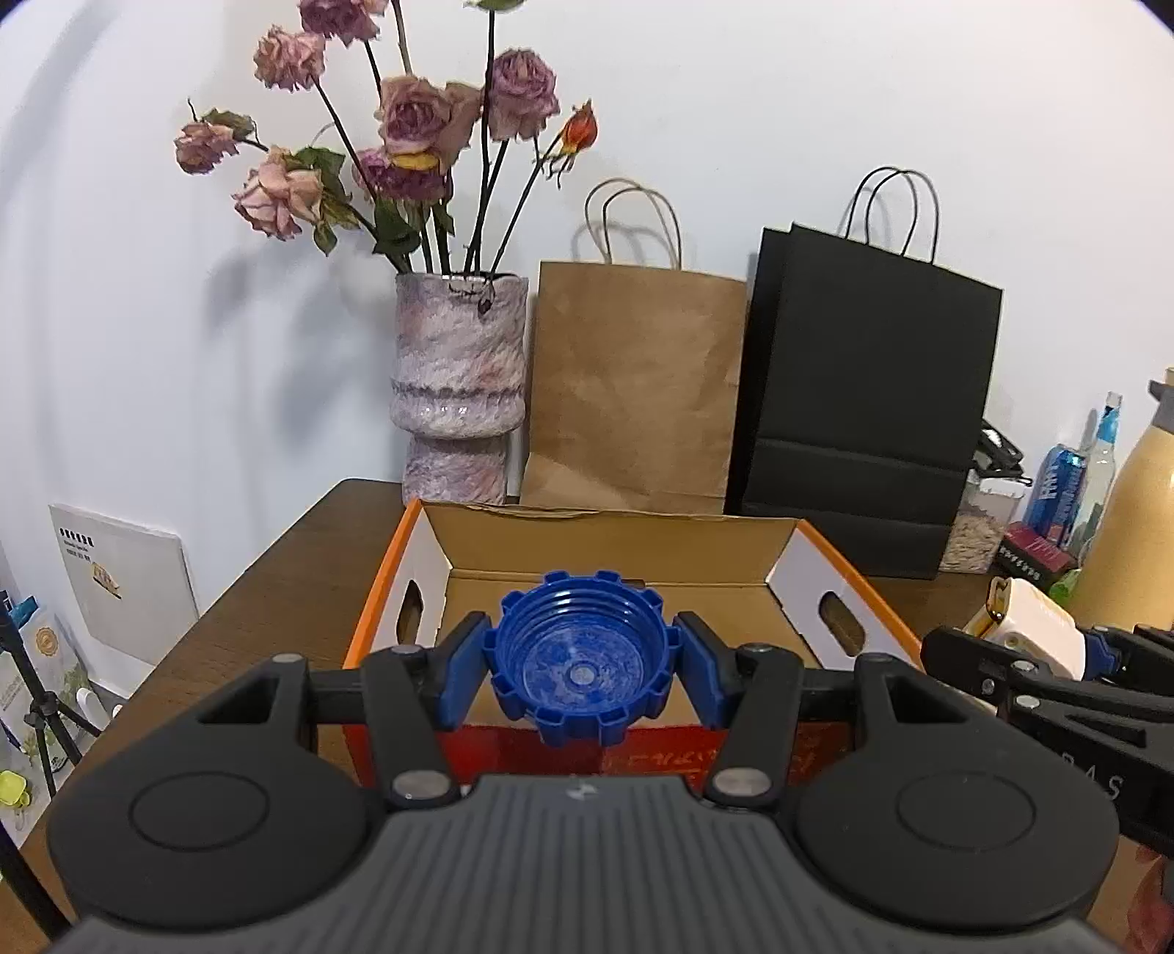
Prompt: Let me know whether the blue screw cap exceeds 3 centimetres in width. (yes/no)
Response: Yes

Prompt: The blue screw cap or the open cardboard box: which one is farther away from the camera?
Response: The open cardboard box

